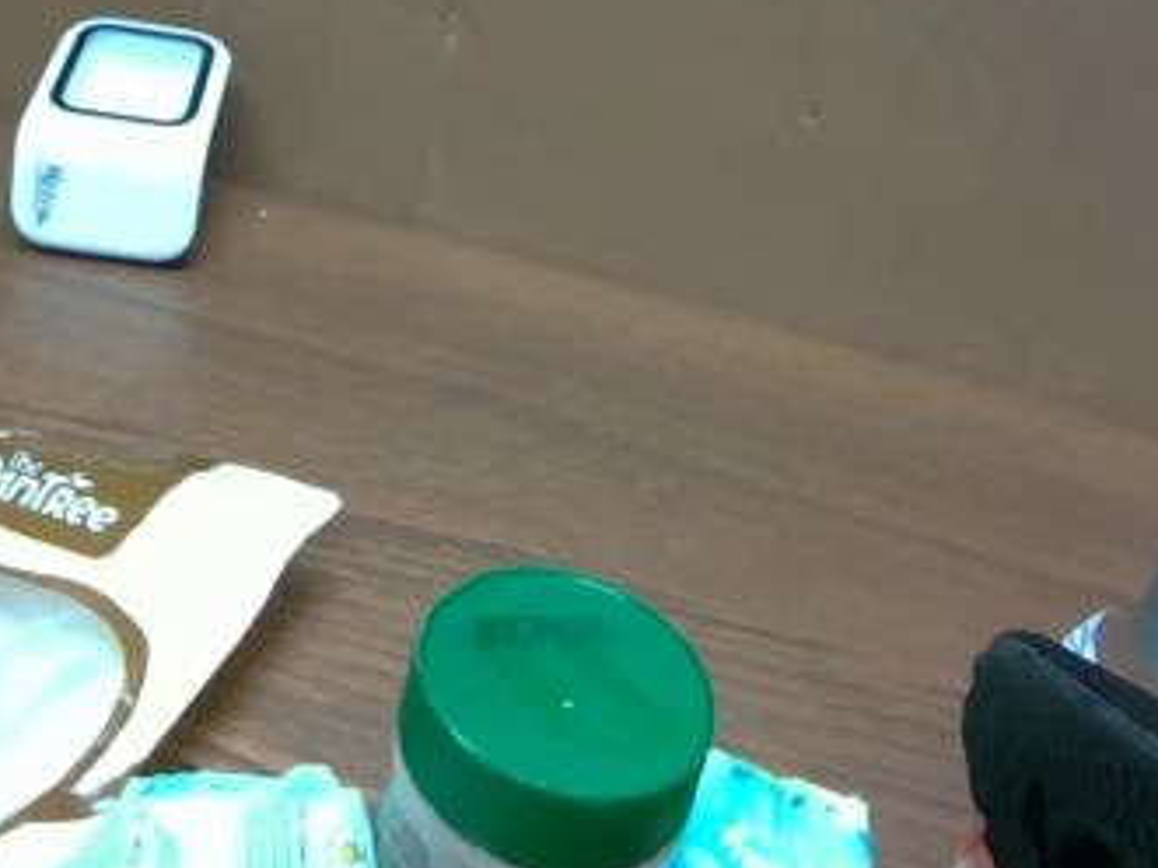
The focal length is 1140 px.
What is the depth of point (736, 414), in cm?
51.8
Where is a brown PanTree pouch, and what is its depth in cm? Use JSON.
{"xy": [26, 575], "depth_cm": 31.0}
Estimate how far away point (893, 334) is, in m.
0.598
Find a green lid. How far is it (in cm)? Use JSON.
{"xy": [554, 740], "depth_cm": 22.4}
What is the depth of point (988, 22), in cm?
53.1
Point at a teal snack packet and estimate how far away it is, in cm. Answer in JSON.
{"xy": [778, 848], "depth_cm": 27.5}
